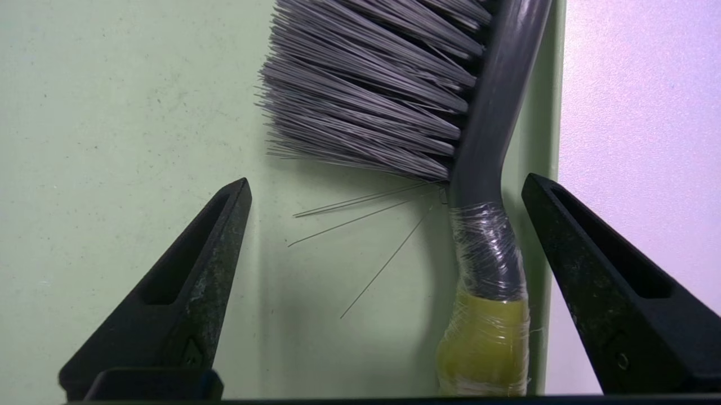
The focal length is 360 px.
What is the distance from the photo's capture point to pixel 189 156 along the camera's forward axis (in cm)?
14.2

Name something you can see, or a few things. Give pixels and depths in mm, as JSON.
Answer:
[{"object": "brush", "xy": [394, 85], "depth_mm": 108}]

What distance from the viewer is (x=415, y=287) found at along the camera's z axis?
0.452ft

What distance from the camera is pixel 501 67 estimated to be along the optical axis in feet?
0.332

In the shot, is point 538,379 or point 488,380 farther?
point 538,379

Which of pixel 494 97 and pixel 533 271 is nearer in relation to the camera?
pixel 494 97

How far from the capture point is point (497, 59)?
10.1 centimetres

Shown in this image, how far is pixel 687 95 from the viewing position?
0.426 feet

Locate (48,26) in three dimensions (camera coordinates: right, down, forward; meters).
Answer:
(-0.124, -0.070, 0.144)

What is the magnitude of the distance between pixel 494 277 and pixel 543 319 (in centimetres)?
4.7

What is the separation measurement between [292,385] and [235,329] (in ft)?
0.103

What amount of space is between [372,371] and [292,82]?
0.109 metres

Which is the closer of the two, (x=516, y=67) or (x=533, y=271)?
(x=516, y=67)

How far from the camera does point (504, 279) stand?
0.105 metres

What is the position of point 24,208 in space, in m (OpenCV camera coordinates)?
(-0.136, 0.004, 0.147)

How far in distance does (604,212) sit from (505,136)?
0.197 ft

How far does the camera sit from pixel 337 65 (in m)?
0.108

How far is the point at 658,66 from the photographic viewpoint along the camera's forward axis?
13.0 cm
